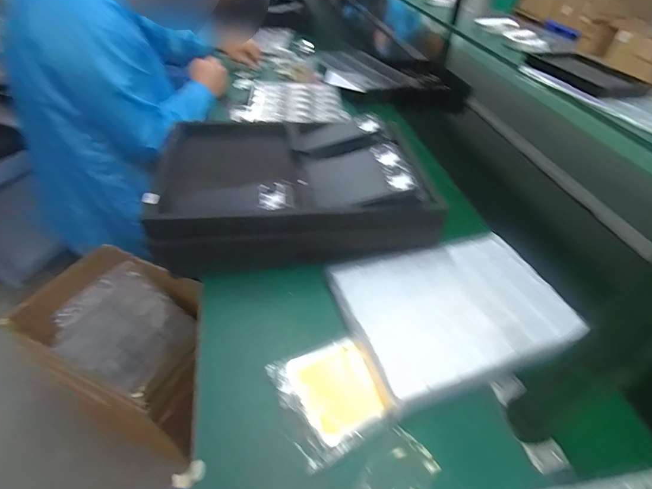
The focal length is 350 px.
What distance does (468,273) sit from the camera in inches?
20.76

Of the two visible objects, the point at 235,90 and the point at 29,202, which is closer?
the point at 235,90

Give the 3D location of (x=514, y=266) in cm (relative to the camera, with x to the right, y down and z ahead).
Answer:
(30.4, 3.6, 54.7)

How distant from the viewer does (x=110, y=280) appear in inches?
36.71

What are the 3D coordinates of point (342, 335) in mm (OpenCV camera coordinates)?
(22, 118, 453)

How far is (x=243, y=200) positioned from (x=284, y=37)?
1118 millimetres

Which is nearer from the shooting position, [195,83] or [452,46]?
[195,83]

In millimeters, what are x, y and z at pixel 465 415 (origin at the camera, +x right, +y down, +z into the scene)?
(159, 193, 385)

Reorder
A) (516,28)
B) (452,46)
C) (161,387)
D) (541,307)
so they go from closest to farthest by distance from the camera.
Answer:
(541,307) < (161,387) < (516,28) < (452,46)

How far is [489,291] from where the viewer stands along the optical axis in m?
0.51

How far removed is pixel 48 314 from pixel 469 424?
945 mm

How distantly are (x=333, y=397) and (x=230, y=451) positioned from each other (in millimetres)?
118

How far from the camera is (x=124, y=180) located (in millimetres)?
985

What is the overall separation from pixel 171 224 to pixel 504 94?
1.48 m

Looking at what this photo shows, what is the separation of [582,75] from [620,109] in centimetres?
31.7

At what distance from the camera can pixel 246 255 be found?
52.1cm

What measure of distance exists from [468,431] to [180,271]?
0.43 m

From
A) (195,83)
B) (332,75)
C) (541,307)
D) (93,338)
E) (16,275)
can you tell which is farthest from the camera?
(16,275)

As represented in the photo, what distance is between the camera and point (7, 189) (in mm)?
1309

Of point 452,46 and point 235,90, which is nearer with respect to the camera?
point 235,90

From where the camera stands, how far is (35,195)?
4.295 feet

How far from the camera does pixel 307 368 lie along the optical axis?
416 mm

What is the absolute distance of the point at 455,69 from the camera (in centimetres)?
201.5
